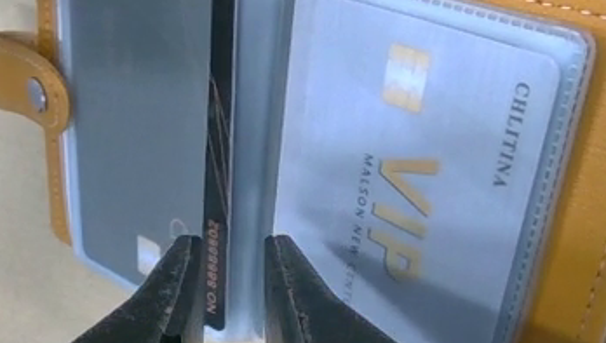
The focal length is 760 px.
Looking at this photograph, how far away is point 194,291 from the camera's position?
0.117 m

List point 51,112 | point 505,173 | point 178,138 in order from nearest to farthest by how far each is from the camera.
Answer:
1. point 505,173
2. point 178,138
3. point 51,112

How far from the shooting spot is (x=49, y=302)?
254 mm

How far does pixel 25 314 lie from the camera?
0.266 metres

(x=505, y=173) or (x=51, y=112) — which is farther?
(x=51, y=112)

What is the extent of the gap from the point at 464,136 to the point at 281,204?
0.047 meters

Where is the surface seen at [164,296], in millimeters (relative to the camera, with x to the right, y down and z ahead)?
(-20, 18, 106)

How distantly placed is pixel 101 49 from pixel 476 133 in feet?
0.300

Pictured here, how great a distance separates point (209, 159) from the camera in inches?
6.45

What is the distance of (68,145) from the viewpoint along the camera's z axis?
0.193 m

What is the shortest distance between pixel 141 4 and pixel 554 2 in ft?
0.282

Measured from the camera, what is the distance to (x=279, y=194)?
0.528 ft

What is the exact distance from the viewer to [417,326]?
0.147 metres

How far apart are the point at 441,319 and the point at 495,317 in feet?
0.036

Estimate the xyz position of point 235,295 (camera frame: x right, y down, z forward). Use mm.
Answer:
(-16, 29, 176)

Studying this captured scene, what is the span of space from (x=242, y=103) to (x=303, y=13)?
0.024m

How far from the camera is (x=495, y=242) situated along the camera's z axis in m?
0.132

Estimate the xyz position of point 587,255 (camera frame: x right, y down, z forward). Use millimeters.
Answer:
(45, 13, 124)

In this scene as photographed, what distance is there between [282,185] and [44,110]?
7.1 centimetres

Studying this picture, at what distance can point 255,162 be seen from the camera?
16.1cm

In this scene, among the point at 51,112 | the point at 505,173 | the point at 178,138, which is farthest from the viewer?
the point at 51,112
